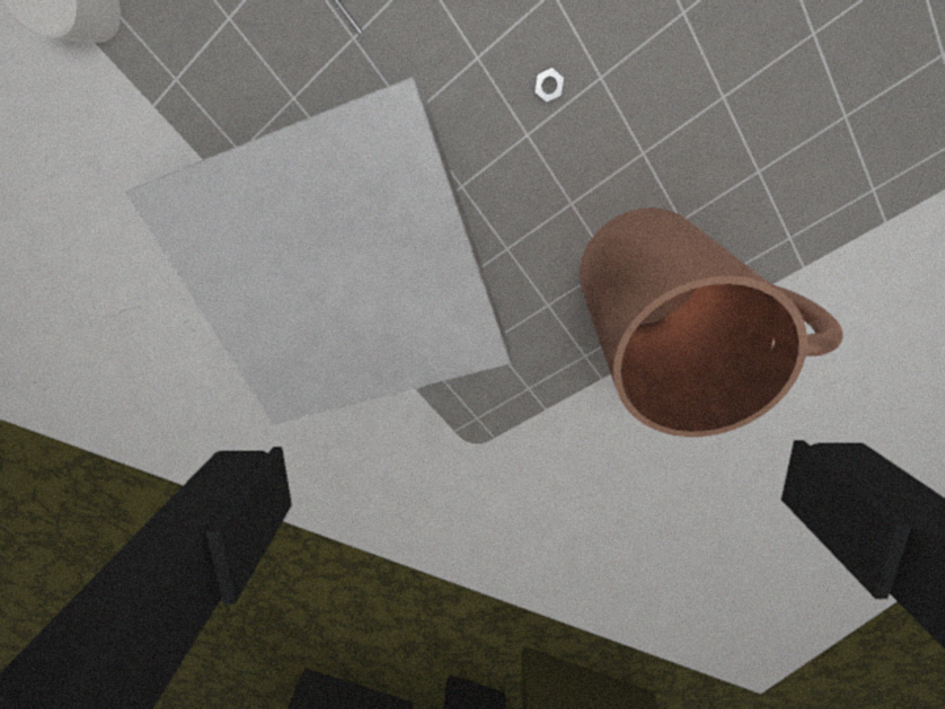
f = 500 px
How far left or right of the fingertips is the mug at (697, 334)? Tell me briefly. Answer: For the mug at (697, 334): 0.110 metres to the right.
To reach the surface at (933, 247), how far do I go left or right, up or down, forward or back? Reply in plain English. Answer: Approximately 0.248 metres to the right, 0.018 metres up and 0.206 metres forward.
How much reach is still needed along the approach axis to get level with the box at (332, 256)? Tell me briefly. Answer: 0.204 metres in the pointing direction.
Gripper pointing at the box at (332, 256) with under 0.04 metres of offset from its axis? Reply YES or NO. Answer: NO
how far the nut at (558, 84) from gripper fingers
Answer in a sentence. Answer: I'd put it at 0.222 metres.
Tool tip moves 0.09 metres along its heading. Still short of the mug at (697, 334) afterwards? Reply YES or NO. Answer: YES
